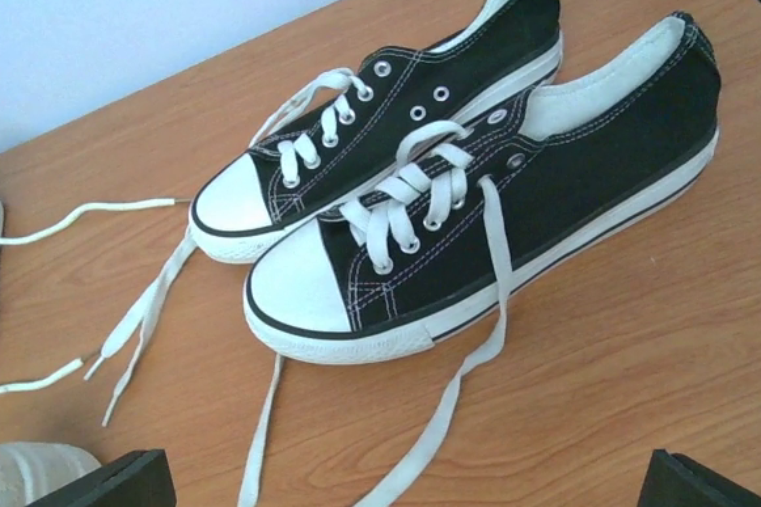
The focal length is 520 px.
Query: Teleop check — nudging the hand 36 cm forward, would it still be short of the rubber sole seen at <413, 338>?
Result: no
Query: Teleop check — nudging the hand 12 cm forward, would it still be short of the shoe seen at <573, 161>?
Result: yes
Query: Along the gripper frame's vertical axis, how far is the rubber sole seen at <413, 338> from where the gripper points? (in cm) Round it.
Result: down by 5 cm
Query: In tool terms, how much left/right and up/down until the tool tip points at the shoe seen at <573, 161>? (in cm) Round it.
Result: right by 8 cm; up by 2 cm
